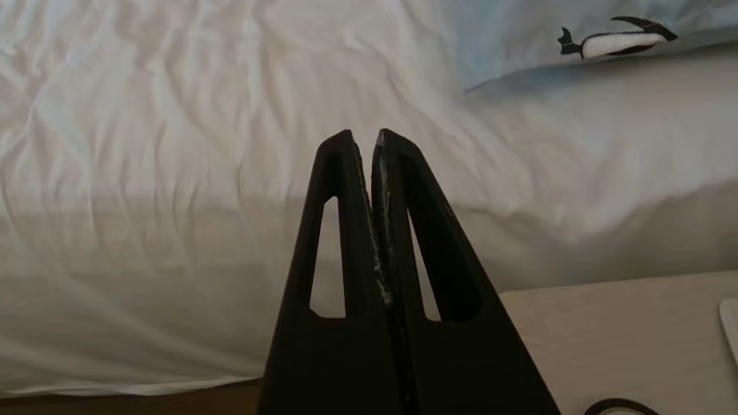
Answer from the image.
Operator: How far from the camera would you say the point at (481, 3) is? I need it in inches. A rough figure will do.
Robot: 16 inches
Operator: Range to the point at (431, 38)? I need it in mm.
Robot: 496 millimeters
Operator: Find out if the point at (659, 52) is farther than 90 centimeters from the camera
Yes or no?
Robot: no
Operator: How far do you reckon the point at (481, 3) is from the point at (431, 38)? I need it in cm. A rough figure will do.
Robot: 9 centimeters
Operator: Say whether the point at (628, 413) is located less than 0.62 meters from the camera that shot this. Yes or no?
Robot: yes
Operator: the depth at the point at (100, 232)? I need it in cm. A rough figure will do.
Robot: 40 centimeters
